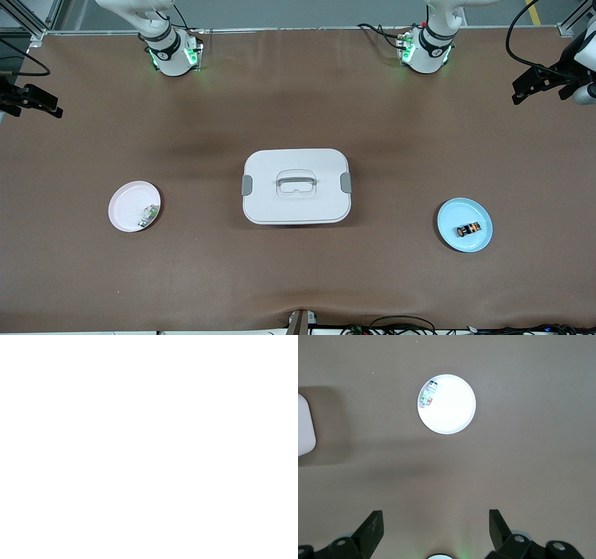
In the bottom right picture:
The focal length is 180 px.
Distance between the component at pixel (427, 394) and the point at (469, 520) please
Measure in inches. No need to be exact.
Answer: 19 inches.
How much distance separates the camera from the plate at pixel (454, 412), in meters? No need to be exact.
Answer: 0.59 meters.
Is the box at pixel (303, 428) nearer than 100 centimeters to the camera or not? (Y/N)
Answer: Y.
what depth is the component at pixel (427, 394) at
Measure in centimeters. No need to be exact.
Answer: 54 centimeters.
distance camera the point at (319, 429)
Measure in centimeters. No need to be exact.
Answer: 60 centimeters.
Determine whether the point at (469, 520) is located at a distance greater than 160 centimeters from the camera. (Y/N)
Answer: N.
